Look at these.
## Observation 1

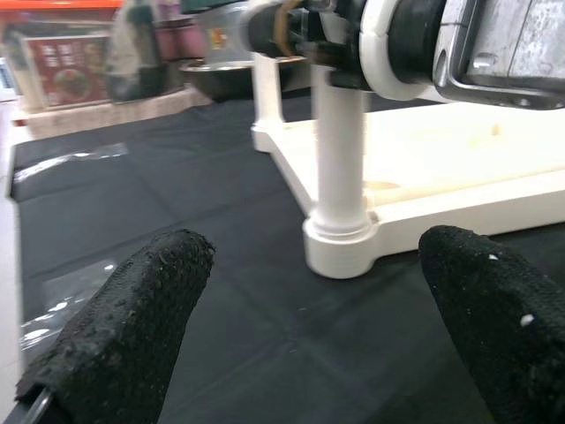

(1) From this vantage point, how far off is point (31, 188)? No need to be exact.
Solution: Estimated at 0.46 m.
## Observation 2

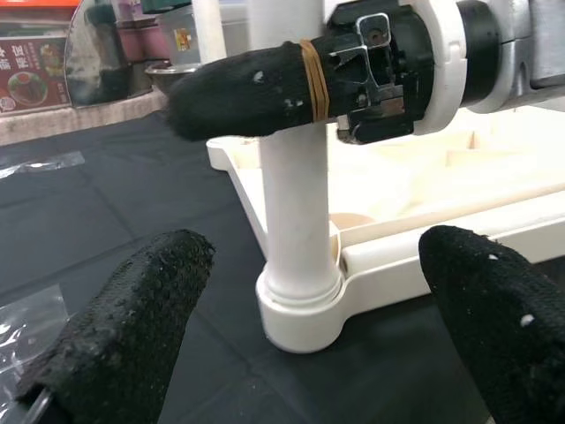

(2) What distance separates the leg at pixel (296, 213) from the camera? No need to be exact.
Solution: About 0.18 m.
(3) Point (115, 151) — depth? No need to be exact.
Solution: About 0.57 m from the camera.
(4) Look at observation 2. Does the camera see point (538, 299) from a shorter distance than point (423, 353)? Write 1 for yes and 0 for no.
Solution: 1
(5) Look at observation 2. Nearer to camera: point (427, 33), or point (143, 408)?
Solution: Going with point (143, 408).
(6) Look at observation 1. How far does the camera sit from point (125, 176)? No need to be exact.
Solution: 0.48 m, roughly.
